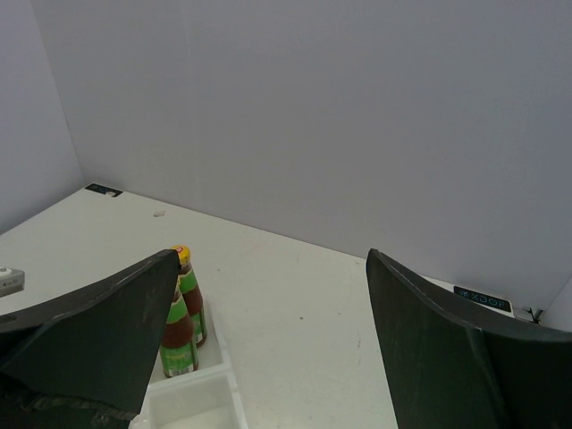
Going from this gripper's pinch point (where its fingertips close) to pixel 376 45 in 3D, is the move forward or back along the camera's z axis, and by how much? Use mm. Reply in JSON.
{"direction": "forward", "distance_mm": 425}

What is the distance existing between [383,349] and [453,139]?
1.890ft

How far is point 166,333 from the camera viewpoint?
1.561 feet

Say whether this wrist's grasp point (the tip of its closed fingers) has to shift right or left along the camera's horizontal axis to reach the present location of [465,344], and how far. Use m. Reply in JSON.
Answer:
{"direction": "right", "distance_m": 0.042}

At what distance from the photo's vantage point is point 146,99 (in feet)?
2.598

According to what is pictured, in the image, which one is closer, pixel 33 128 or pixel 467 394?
pixel 467 394

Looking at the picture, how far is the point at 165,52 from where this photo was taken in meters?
0.715

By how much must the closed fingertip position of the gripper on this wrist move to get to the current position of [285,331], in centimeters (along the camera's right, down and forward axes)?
(0.5, 18.2, 47.7)

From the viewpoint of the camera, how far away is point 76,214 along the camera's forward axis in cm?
86.8

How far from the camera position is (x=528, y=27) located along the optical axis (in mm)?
495

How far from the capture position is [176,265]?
0.499 feet

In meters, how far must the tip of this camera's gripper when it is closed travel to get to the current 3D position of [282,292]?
0.566

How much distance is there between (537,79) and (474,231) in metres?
0.284

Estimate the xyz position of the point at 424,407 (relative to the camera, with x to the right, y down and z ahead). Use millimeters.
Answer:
(36, 48, 89)

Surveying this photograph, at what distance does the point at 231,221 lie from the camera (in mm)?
888

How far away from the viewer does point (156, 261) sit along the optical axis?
0.419 ft

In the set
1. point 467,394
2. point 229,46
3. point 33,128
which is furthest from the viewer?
point 33,128

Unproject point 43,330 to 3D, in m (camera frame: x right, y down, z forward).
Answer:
(-0.048, 0.022, 0.068)

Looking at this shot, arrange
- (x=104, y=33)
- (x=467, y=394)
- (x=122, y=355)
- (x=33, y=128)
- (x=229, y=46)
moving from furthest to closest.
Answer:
(x=33, y=128), (x=104, y=33), (x=229, y=46), (x=122, y=355), (x=467, y=394)

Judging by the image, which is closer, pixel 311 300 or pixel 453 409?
pixel 453 409

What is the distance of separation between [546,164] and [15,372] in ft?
2.345

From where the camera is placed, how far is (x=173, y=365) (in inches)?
19.91

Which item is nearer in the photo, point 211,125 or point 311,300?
point 311,300

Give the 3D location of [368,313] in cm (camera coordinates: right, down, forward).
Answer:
(15.8, 17.9, 67.1)

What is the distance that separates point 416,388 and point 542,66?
605 millimetres

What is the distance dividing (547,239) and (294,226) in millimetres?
501

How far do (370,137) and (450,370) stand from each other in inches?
24.51
